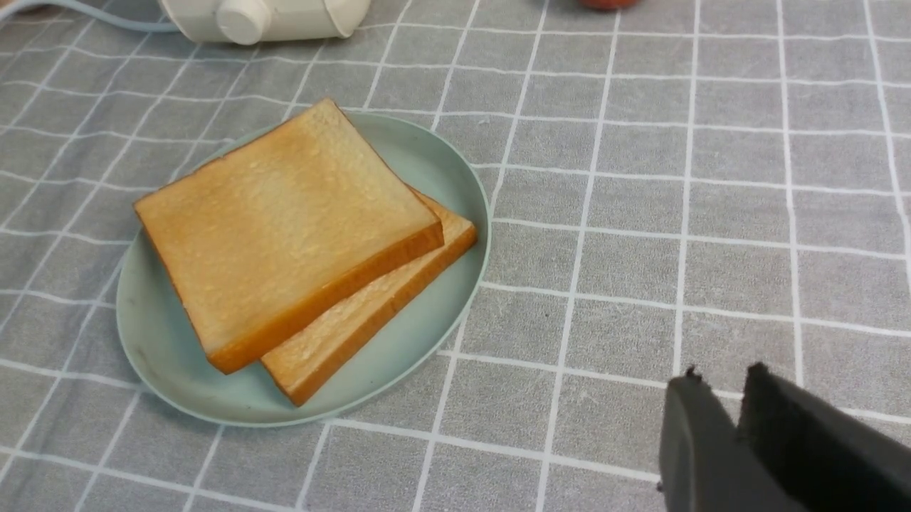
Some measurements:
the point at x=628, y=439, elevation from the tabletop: 0 centimetres
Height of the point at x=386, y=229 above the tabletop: 4 centimetres
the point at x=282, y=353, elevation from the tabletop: 3 centimetres
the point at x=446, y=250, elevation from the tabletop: 2 centimetres
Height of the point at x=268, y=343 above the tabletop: 4 centimetres
